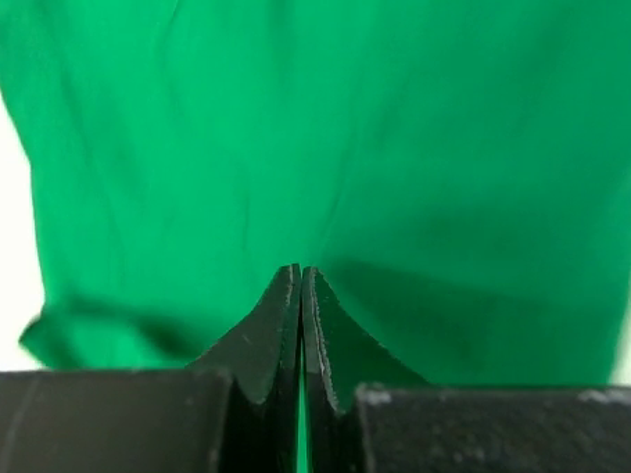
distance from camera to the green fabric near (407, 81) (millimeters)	148
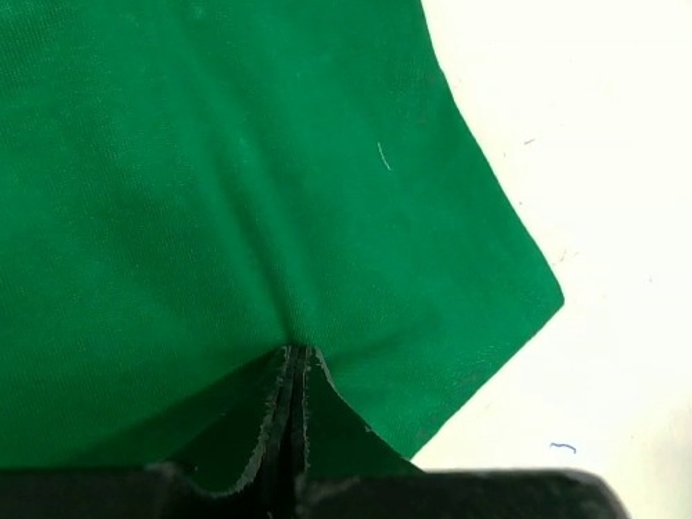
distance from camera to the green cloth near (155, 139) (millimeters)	129
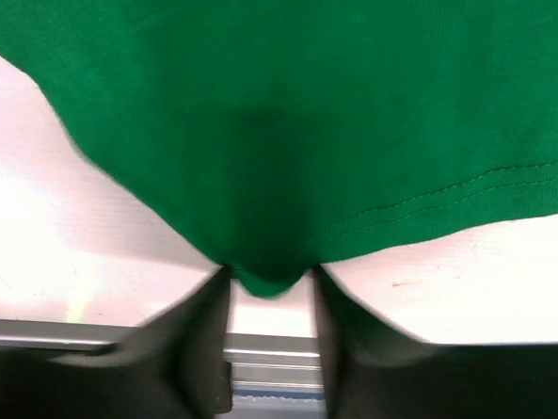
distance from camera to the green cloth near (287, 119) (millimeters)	97
